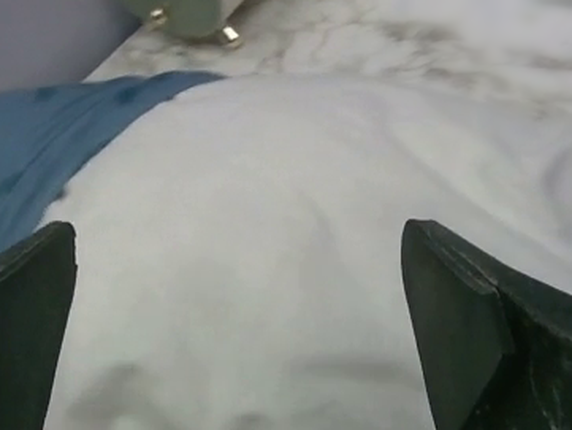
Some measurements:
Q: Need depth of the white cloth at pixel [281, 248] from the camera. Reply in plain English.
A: Seen from the camera, the white cloth at pixel [281, 248] lies at a depth of 236 mm.
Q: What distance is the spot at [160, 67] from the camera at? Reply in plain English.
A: From the viewpoint of this photo, the spot at [160, 67] is 764 mm away.
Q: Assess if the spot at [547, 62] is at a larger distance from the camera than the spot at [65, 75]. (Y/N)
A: N
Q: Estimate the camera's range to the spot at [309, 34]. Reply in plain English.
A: The spot at [309, 34] is at a depth of 707 mm.
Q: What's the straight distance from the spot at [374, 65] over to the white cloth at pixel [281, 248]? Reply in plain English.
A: A string stretched from the spot at [374, 65] to the white cloth at pixel [281, 248] would measure 447 mm.
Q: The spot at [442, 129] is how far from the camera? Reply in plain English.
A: The camera is separated from the spot at [442, 129] by 273 mm.
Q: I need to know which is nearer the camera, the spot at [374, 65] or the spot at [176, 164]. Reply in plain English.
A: Of the spot at [374, 65] and the spot at [176, 164], nearest the camera position is the spot at [176, 164].
